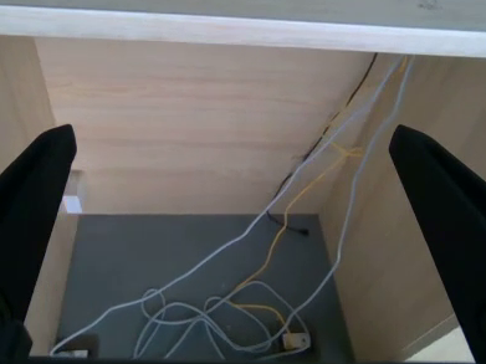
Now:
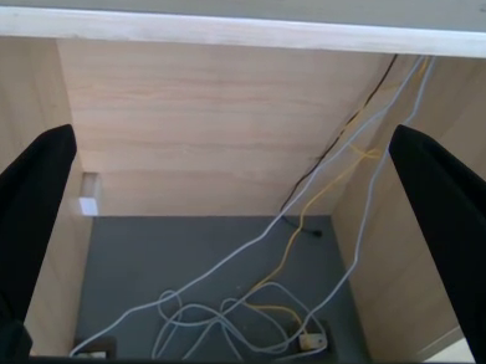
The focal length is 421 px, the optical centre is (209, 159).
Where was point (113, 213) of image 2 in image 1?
[97, 211]
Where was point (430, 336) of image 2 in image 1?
[412, 334]
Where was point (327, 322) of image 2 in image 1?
[311, 321]
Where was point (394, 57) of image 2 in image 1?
[375, 56]
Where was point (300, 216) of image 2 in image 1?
[284, 215]
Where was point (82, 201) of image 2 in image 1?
[66, 199]
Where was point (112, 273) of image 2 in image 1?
[96, 272]
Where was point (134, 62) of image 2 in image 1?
[113, 59]
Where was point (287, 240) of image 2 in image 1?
[272, 238]
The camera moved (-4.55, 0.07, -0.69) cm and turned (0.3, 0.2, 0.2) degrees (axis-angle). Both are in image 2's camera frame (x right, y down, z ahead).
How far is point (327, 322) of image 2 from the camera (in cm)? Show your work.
In image 1: (311, 321)
Lens distortion: small
With the camera's turn undone = (311, 321) rotated by (-0.3, -0.2, -0.2) degrees = (310, 323)
Shift in x = 310 - 327 = -17 px
Pixels from centre = 310 - 209 = 101 px
Depth = (focal length × move right - pixels from centre × move ahead) / shift = (421 × (-4.55) - 101 × (-0.69)) / (-17) = (-1915.55 - (-69.69)) / (-17) = -1845.86 / (-17) = 108.6 cm
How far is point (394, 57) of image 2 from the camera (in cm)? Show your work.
In image 1: (375, 56)
Lens distortion: small
With the camera's turn undone = (375, 56) rotated by (-0.3, -0.2, -0.2) degrees = (373, 58)
Shift in x = 373 - 394 = -21 px
Pixels from centre = 373 - 209 = 164 px
Depth = (focal length × move right - pixels from centre × move ahead) / shift = (421 × (-4.55) - 164 × (-0.69)) / (-21) = (-1915.55 - (-113.16)) / (-21) = -1802.39 / (-21) = 85.8 cm
